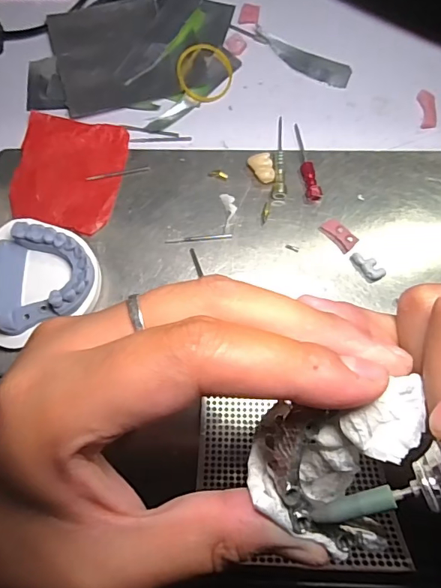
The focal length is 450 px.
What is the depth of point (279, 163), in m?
0.300
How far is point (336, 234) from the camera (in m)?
0.286
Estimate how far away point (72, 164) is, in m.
0.304
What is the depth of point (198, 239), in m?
0.291
